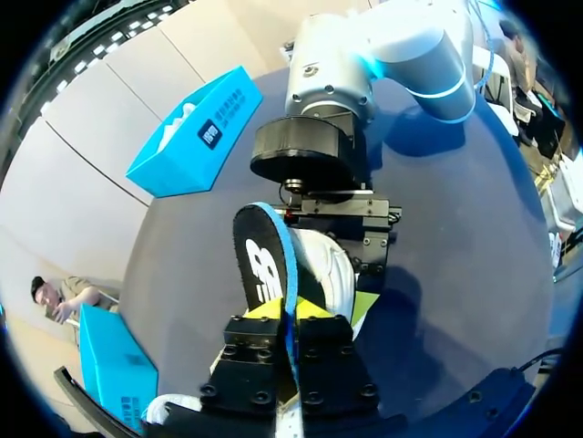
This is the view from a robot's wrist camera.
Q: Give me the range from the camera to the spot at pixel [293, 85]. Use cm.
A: 15.5 centimetres.
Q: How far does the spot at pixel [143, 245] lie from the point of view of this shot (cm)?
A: 42.8 centimetres.
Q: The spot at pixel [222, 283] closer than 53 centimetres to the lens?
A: Yes.
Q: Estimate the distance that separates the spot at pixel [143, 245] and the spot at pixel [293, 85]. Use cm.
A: 53.8 centimetres.
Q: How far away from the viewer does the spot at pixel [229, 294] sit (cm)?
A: 25.2 centimetres.
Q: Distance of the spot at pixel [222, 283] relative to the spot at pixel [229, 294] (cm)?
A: 2.2 centimetres.
